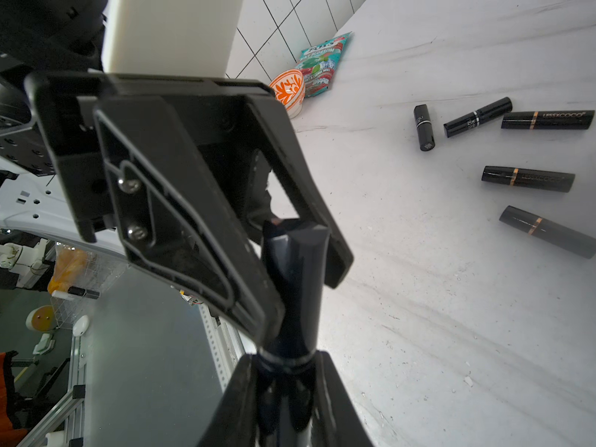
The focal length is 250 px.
From where the picture was taken, point x=17, y=185 is about 265 mm away.
A string stretched from point x=528, y=228 to point x=544, y=197 would measure 44 mm.
The distance from the camera to point x=428, y=408 comes out to 283 mm.
Point x=544, y=197 is at a depth of 306 mm.
Point x=367, y=92 has a depth from the camera of 509 mm.
The range from the camera to point x=411, y=43 is 502 mm.
The scene depth at point x=528, y=228 is 294 mm.
